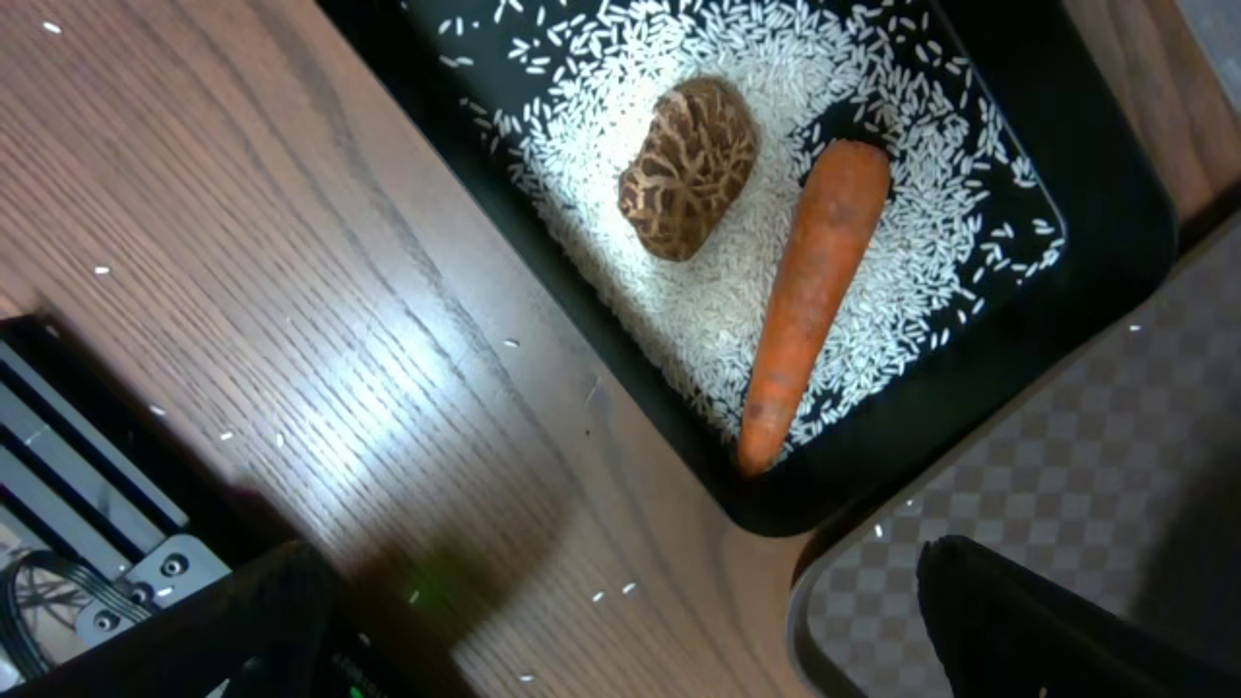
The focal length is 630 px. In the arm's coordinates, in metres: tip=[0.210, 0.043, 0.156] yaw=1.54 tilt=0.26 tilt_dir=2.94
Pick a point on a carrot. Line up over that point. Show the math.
Carrot: pixel (846, 187)
Spot straight below the gripper: (606, 354)
Error right in the picture ≈ 0.083 m
Error up in the picture ≈ 0.065 m
Picture right, in the arm's axes = (cos(yaw), sin(yaw)) = (cos(1.54), sin(1.54)) = (0.031, 1.000)
Picture up, in the arm's axes = (-sin(yaw), cos(yaw)) = (-1.000, 0.031)
Move = error right · picture right + error up · picture up = 0.083 · (0.031, 1.000) + 0.065 · (-1.000, 0.031) = (-0.062, 0.085) m
Goal = tip + move = (0.210, 0.043) + (-0.062, 0.085) = (0.148, 0.128) m
Distance to move = √((-0.062)² + 0.085²) = 0.105 m
Lined up before moving (within 0.02 m)? 0.105 ≥ 0.02, so no
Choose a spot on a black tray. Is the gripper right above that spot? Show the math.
Black tray: pixel (846, 472)
Spot straight below the gripper: (606, 354)
Error right in the picture ≈ 0.100 m
Error up in the picture ≈ -0.050 m
Picture right, in the arm's axes = (cos(yaw), sin(yaw)) = (cos(1.54), sin(1.54)) = (0.031, 1.000)
Picture up, in the arm's axes = (-sin(yaw), cos(yaw)) = (-1.000, 0.031)
Move = error right · picture right + error up · picture up = 0.100 · (0.031, 1.000) + (-0.050) · (-1.000, 0.031) = (0.053, 0.098) m
Goal = tip + move = (0.210, 0.043) + (0.053, 0.098) = (0.263, 0.141) m
Distance to move = √(0.053² + 0.098²) = 0.111 m
Lined up (within 0.02 m)? 0.111 ≥ 0.02, so no
